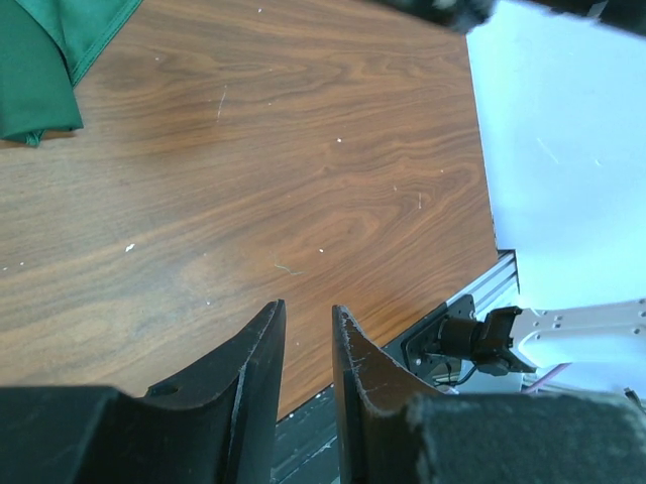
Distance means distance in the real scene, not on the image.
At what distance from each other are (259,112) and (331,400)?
0.348 meters

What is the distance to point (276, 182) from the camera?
0.431m

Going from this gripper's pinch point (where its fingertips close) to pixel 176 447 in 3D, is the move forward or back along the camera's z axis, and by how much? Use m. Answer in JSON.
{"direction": "back", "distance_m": 0.098}

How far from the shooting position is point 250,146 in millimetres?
409

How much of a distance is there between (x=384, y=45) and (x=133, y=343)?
19.35 inches

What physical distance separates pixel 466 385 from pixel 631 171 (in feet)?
1.443

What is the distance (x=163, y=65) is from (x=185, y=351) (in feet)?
0.856

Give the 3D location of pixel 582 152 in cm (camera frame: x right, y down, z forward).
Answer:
(43.8, -16.0, 67.2)

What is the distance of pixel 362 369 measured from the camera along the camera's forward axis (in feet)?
0.276

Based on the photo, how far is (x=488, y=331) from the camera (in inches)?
21.82

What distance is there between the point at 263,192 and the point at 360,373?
35.7 centimetres

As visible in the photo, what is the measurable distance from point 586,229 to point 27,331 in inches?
32.01

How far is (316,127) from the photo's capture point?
18.43 inches

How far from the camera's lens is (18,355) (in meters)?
0.282

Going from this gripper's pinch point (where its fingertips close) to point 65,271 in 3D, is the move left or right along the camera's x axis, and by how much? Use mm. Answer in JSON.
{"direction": "left", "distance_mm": 196}

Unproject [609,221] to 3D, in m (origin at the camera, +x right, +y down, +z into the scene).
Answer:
(0.487, -0.042, 0.678)

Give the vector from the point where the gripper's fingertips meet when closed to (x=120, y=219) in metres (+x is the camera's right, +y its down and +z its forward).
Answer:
(-0.167, -0.046, 0.179)

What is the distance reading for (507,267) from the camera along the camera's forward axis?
0.807 m

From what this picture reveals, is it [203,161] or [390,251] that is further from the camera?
[390,251]

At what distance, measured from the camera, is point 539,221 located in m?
0.764

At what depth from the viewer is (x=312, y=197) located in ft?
1.525

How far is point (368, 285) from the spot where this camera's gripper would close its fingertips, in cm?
38.9

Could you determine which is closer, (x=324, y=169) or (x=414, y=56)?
(x=324, y=169)

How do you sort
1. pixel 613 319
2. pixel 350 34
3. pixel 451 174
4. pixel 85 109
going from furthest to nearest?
1. pixel 451 174
2. pixel 350 34
3. pixel 613 319
4. pixel 85 109

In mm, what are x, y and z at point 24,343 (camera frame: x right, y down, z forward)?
(-223, 72, 284)

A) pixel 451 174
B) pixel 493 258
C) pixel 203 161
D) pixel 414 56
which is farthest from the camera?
pixel 493 258

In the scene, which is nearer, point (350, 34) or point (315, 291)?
point (315, 291)
